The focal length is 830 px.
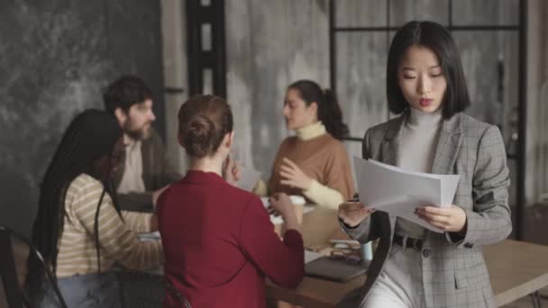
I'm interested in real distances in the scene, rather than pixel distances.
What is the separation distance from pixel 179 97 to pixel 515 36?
255 cm

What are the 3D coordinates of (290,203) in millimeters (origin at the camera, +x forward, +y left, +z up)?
(2848, -57, -171)

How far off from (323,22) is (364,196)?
482 centimetres

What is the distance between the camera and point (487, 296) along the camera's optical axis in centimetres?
230

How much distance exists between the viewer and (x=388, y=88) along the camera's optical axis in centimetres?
240

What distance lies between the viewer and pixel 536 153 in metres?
6.30

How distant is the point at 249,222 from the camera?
2469 millimetres

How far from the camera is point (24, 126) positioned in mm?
5805

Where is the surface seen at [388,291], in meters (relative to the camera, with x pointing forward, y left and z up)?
(2.32, -0.32, -0.38)

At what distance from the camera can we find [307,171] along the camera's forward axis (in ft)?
14.2

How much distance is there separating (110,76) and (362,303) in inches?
167

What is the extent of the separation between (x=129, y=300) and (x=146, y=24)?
3.97m

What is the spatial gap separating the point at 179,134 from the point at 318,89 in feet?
6.50

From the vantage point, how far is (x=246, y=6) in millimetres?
6477

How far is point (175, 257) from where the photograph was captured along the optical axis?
2.53m

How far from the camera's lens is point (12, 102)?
225 inches

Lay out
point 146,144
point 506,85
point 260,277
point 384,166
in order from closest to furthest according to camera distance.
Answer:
point 384,166 → point 260,277 → point 146,144 → point 506,85

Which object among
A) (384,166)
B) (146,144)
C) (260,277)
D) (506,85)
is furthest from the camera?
(506,85)

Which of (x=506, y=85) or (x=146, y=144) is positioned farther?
(x=506, y=85)

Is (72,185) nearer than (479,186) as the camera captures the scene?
No

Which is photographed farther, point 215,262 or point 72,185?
point 72,185

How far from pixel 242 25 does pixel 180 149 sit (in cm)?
110

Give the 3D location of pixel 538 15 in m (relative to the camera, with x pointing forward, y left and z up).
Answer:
(6.15, -1.95, 1.02)
